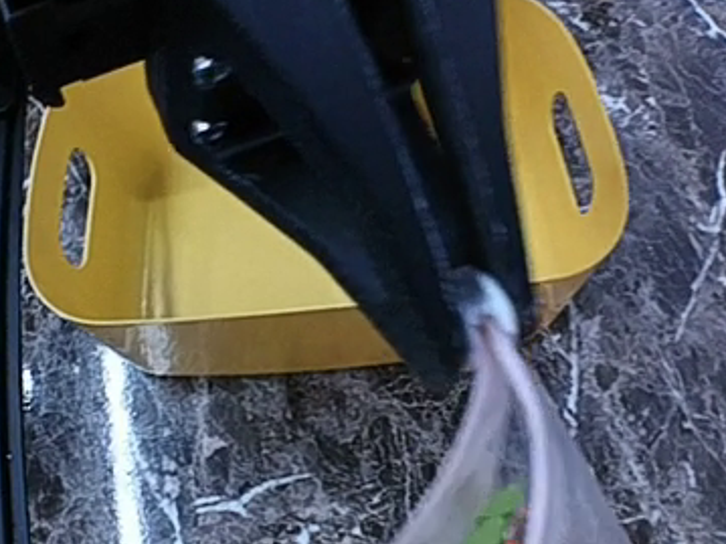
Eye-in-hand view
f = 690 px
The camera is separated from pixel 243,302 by forty-three centimetres.
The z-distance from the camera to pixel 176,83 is twelve centimetres.
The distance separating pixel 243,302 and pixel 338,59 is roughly thirty-five centimetres.
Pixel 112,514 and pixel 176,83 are thirty-three centimetres apart.
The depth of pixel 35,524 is thirty-seven centimetres.
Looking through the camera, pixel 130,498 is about thirty-eight centimetres away.
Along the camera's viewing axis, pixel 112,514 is thirty-eight centimetres out.
